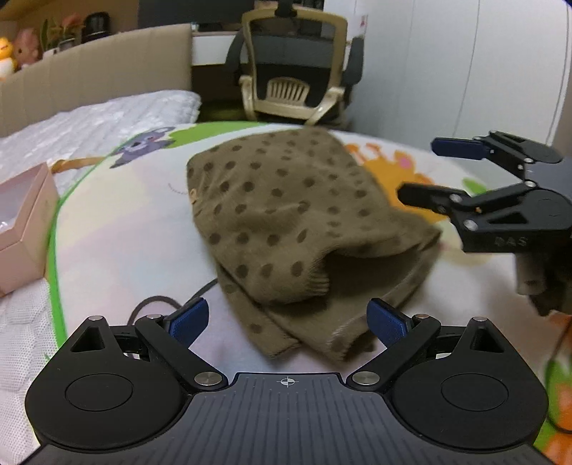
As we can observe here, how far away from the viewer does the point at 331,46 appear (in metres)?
0.992

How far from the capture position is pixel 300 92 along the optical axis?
3.406 ft

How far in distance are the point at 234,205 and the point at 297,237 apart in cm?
5.3

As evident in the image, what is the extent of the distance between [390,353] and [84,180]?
0.433 metres

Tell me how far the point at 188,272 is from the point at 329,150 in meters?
0.188

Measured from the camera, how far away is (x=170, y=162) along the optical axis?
1.112 ft

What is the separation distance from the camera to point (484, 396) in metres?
0.043

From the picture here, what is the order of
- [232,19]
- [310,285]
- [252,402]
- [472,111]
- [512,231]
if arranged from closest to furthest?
[252,402] → [512,231] → [310,285] → [472,111] → [232,19]

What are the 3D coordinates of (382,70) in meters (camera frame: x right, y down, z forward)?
(0.486, -0.838, 1.108)

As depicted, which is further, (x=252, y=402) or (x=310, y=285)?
(x=310, y=285)

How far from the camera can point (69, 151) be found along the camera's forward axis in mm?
456

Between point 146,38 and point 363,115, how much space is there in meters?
1.189

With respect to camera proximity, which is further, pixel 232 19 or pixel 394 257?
pixel 232 19

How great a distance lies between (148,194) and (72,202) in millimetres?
126

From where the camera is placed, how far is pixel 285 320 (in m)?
0.164

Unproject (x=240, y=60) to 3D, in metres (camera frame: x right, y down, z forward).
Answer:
(-0.211, -0.815, 1.045)

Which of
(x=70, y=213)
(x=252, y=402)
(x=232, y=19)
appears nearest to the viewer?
(x=252, y=402)

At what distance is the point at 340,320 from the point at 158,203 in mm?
231

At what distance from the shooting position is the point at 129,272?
0.208 m

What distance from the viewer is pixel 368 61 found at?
3.879 ft

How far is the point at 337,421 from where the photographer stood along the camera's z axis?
0.150 feet

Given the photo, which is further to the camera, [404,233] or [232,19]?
[232,19]

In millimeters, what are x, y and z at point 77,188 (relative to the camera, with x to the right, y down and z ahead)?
(-307, -70, 302)
